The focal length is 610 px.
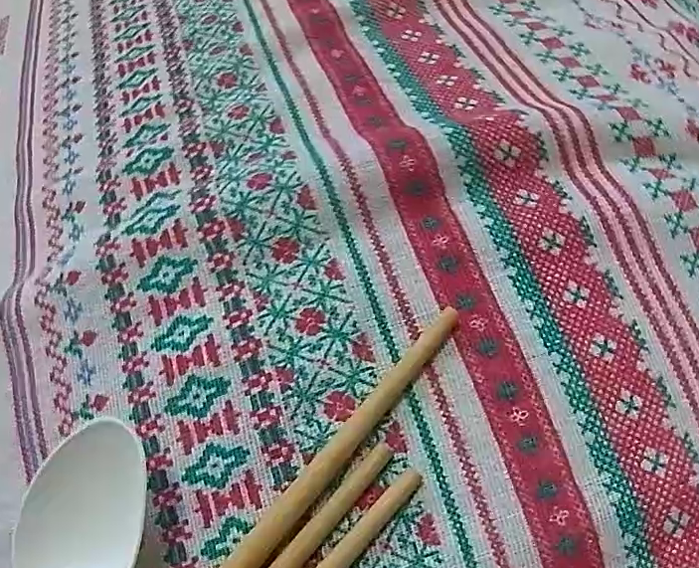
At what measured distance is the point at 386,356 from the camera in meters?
0.142

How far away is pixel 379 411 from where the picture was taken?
0.132m

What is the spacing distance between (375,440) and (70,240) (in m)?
0.116

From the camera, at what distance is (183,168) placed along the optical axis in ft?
0.611

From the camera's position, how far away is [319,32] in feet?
0.692

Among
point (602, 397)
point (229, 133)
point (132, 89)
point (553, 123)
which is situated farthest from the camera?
point (132, 89)

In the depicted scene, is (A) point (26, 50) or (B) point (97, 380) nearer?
(B) point (97, 380)

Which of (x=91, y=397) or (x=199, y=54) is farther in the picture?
(x=199, y=54)

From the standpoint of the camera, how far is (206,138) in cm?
18.9

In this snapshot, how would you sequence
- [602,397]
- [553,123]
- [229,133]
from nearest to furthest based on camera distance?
[602,397] < [553,123] < [229,133]

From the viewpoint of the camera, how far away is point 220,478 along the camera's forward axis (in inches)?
5.23

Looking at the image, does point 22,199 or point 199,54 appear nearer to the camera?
point 22,199

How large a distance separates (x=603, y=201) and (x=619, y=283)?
23 mm

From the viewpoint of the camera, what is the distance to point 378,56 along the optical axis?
20.0 centimetres

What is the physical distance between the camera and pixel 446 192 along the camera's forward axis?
0.532 ft

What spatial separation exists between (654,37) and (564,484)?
166 millimetres

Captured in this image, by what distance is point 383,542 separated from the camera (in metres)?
0.122

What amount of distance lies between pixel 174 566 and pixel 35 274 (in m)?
0.101

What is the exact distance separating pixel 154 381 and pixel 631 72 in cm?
17.4

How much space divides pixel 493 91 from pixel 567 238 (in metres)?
0.058

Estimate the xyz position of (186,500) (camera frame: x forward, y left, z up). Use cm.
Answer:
(13.1, 3.8, -4.9)

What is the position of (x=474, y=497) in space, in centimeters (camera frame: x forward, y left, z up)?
(12.4, -2.7, -4.5)

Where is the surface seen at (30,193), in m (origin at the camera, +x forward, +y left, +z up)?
(0.195, 0.109, 0.038)
